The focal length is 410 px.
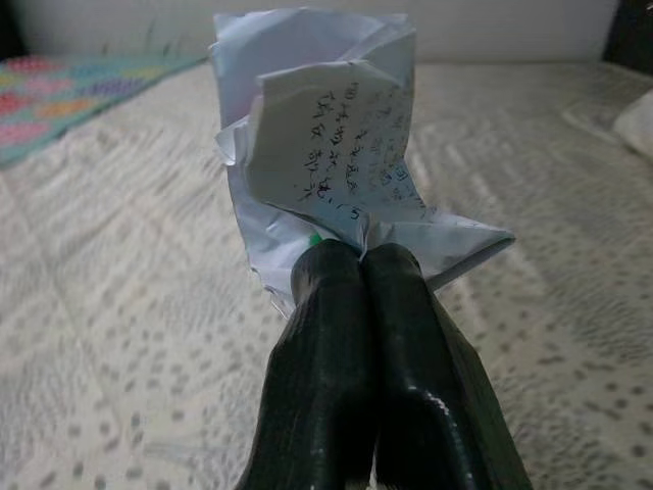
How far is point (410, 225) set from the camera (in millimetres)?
121

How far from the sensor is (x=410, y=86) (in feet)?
0.406

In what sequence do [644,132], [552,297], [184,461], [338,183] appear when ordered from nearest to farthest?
1. [338,183]
2. [184,461]
3. [552,297]
4. [644,132]

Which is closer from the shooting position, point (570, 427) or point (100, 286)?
point (570, 427)

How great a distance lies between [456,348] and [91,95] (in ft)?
3.465

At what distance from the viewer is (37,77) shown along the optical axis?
1067 millimetres

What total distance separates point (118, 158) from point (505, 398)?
57.8 cm

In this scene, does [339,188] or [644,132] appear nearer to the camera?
[339,188]

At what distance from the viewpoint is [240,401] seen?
24.4 cm

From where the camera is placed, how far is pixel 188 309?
31.5 centimetres

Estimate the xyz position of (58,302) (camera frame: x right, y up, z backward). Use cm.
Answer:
(-21.0, -4.7, -32.7)

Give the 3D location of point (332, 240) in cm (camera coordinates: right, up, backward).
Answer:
(0.2, 0.1, -10.7)

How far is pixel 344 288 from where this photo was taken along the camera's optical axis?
0.073 metres

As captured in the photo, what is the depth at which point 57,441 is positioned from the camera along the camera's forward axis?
8.87 inches

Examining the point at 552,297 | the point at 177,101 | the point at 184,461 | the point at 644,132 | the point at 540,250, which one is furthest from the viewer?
the point at 177,101

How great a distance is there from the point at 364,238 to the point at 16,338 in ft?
0.988

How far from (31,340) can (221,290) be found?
0.135 meters

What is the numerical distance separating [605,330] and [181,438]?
0.289 metres

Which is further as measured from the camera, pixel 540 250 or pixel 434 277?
pixel 540 250

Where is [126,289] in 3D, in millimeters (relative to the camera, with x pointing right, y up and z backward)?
(-162, -38, -338)

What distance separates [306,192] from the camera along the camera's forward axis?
0.114 m

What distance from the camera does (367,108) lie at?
0.371ft

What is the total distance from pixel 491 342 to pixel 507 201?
235mm
